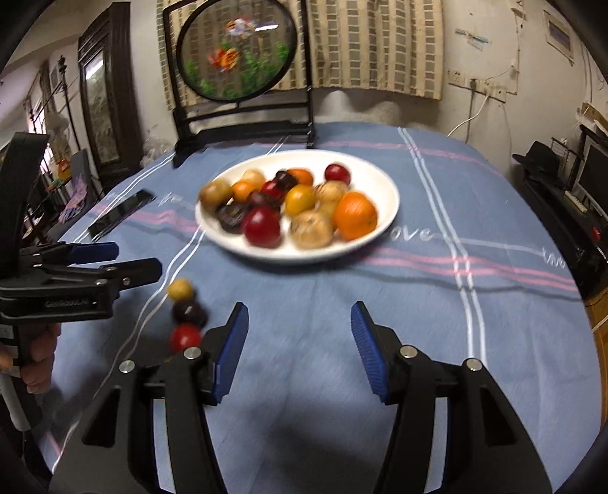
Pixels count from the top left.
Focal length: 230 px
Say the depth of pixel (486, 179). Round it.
About 13 in.

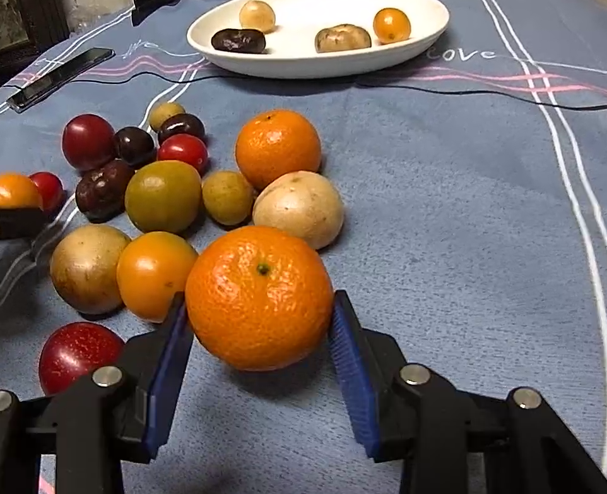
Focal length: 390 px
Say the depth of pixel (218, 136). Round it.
About 10 in.

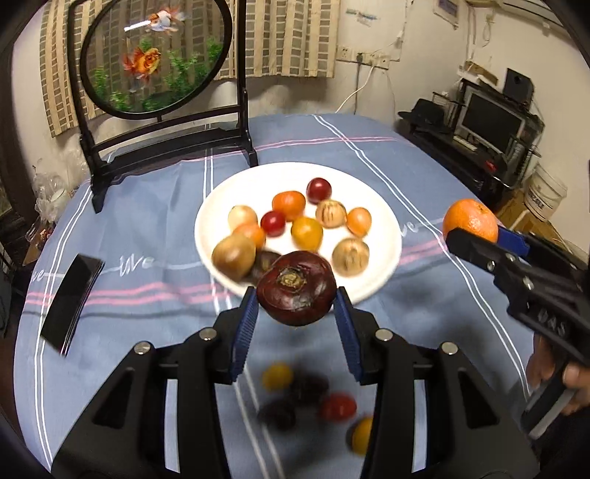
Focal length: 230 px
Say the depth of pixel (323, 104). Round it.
About 41 in.

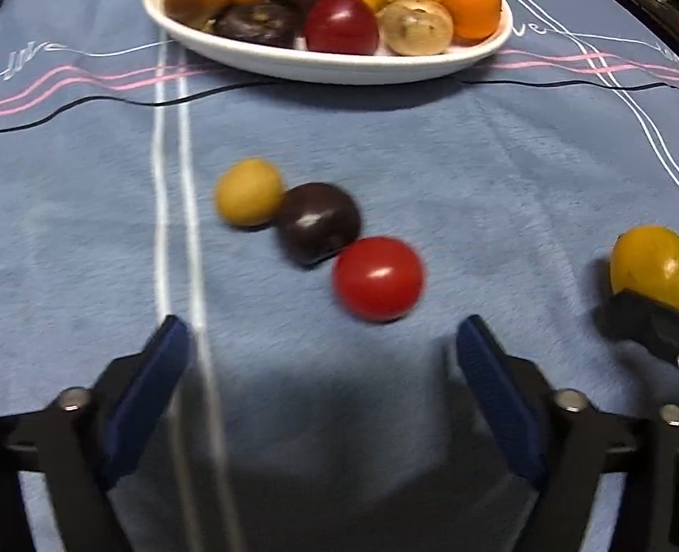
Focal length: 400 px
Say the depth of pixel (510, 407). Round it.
About 3 in.

